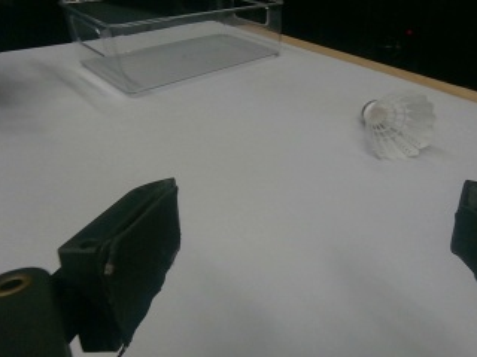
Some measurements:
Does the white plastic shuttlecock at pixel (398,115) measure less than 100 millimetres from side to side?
Yes
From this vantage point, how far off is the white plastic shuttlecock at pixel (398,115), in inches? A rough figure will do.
Approximately 12 inches
